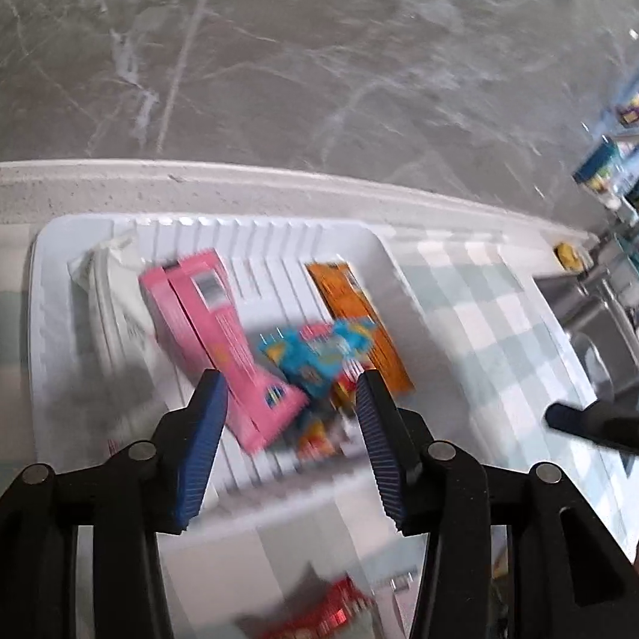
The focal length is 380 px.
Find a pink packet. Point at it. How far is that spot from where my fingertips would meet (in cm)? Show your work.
Where the fingertips would meet: at (287, 388), depth ≈ 13.1 cm
Pink packet: at (199, 282), depth ≈ 24.4 cm
Ahead = object depth - fingertip depth = 24.4 - 13.1 = 11.3 cm
Right of the fingertips ≈ -5.8 cm
Down from the fingertips ≈ -4.1 cm
Total distance = sqrt(ahead^2 + right^2 + down^2) = sqrt(11.3^2 + (-5.8)^2 + (-4.1)^2) = 13.3 cm
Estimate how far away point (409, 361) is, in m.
0.34
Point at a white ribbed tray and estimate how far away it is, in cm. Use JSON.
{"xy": [266, 255], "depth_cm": 34.1}
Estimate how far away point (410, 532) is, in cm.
6.3
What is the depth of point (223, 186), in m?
0.28
